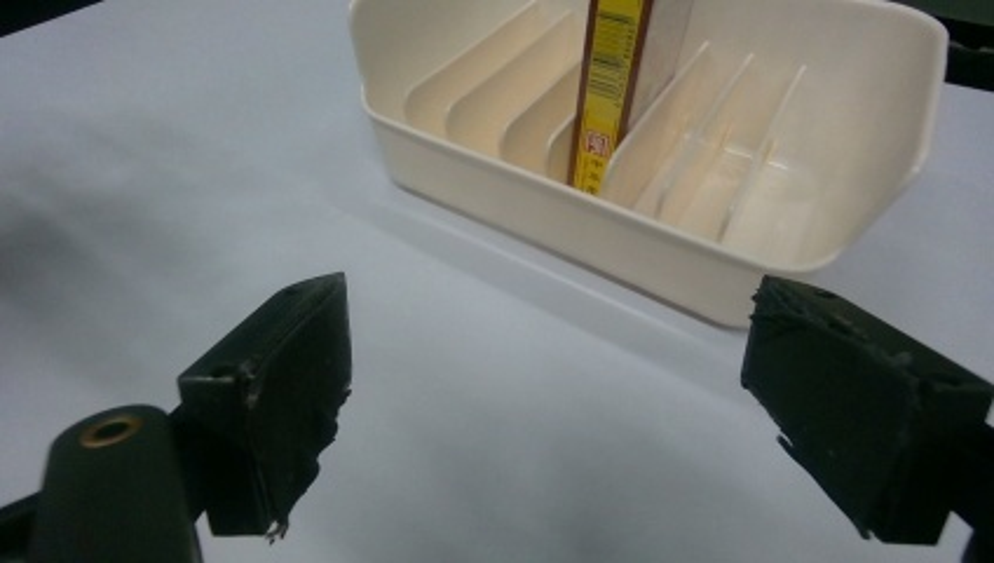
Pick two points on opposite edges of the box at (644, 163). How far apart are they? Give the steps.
Physical size ≈ 22.1 cm
Edges: (385, 163), (922, 163)
Size in the image = 922 - 385 = 537 px
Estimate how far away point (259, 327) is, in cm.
7.2
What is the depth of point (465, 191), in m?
0.249
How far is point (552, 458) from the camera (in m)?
0.188
